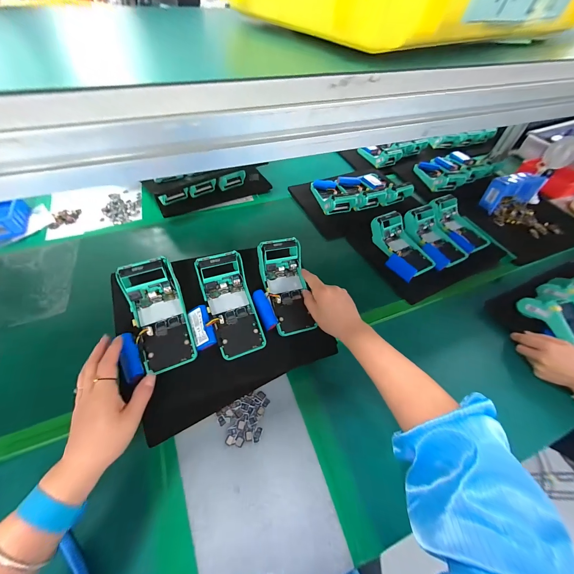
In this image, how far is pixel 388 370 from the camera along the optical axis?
1.128 feet

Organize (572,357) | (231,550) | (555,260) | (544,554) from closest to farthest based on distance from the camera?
(544,554), (231,550), (572,357), (555,260)

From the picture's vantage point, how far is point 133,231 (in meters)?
0.678

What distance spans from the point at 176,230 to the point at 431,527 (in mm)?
759

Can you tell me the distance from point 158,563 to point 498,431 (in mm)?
437

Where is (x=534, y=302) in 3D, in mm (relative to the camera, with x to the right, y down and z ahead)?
(508, 33, 512)

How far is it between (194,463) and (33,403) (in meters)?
0.379

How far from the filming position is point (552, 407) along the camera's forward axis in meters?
0.457

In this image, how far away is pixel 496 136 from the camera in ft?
3.376

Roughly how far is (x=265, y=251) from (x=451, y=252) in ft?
1.637

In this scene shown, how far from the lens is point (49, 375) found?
0.517 meters

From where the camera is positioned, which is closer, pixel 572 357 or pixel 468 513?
pixel 468 513

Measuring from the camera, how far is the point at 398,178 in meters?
0.888

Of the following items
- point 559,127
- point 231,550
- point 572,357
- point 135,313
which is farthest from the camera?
point 559,127

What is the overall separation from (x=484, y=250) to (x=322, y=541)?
2.515 ft

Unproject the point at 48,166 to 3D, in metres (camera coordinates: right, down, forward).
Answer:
(-0.162, -0.082, 0.170)

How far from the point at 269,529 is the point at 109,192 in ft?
3.028

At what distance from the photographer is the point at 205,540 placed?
321 mm

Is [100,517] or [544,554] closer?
[544,554]

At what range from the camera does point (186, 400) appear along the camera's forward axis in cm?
37.2

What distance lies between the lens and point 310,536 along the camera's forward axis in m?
0.331

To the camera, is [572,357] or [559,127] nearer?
[572,357]

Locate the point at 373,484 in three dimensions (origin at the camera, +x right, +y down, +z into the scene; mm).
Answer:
(131, 298, 378)
